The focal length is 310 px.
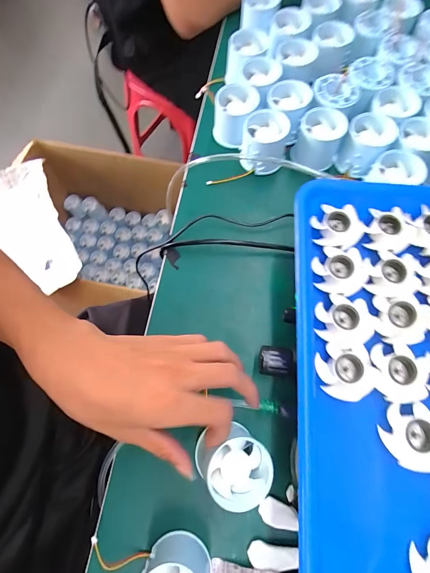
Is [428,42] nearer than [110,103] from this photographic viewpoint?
Yes

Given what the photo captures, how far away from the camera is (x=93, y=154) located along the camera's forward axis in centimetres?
78.4

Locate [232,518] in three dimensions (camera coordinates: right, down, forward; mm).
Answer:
(15, 206, 272)

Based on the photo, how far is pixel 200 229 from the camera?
0.36 metres

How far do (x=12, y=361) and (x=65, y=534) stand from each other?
21.6cm

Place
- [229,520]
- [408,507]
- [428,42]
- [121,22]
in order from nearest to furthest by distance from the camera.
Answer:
[408,507] → [229,520] → [428,42] → [121,22]

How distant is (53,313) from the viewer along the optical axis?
254mm

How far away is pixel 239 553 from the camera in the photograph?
0.850ft

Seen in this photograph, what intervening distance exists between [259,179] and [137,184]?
0.55 metres

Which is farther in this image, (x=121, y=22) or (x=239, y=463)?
(x=121, y=22)

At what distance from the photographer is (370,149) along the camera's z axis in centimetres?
35.4

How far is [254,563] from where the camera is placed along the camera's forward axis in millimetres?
253

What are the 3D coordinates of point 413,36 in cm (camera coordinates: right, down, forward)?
(27.1, -34.1, 41.8)

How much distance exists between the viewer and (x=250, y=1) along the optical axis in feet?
1.47

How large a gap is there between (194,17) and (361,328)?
1.860 ft

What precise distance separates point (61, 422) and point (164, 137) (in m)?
1.24

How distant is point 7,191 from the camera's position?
0.72 metres

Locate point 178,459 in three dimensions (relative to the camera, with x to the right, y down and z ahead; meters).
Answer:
(-0.027, 0.130, 0.229)

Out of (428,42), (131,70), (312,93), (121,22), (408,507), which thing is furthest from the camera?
(131,70)

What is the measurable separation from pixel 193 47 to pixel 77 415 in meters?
0.64

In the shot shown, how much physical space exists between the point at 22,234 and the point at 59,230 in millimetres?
107

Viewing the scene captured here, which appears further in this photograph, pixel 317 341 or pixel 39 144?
pixel 39 144

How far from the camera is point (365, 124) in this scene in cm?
36.6
